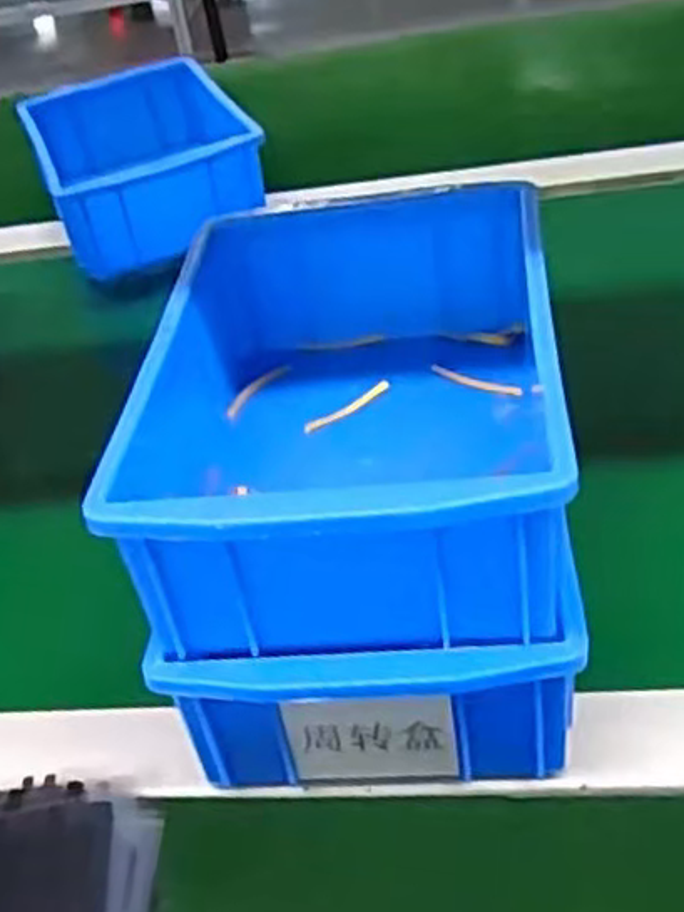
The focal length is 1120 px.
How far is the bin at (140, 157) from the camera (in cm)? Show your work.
Opposite edges: (53, 204), (261, 127)
True span ~ 14.9 cm
Span in pixels = sqrt((261 - 53)**2 + (204 - 127)**2) = 222 px
Distance = focal length * true span / span in pixels = 1120 * 14.9 / 222 = 75.2 cm
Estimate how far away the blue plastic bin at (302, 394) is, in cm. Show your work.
Opposite edges: (89, 481), (579, 478)
True span ~ 16.9 cm
Span in pixels = sqrt((579 - 89)**2 + (481 - 478)**2) = 490 px
Distance = focal length * true span / span in pixels = 1120 * 16.9 / 490 = 38.6 cm
